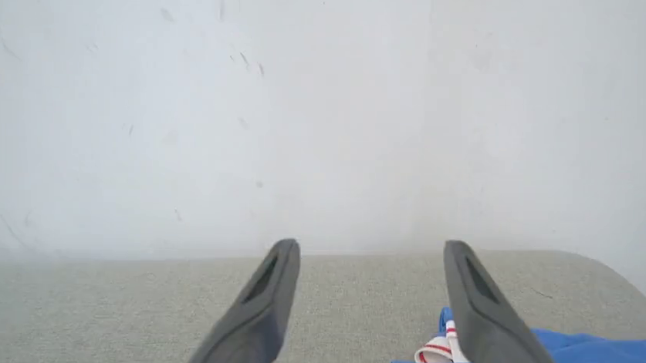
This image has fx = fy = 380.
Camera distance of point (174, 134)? about 0.529 m
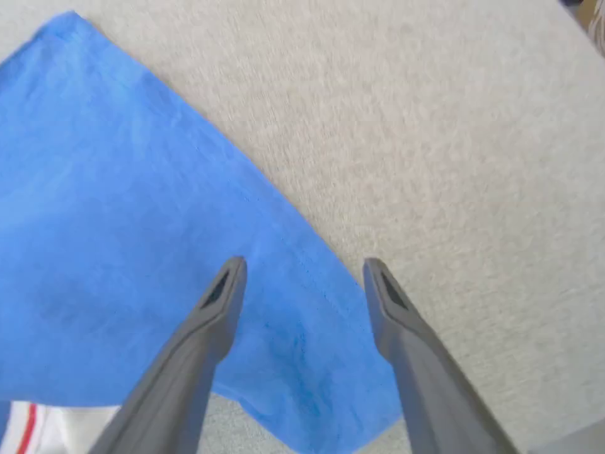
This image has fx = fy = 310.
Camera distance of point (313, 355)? about 0.162 m
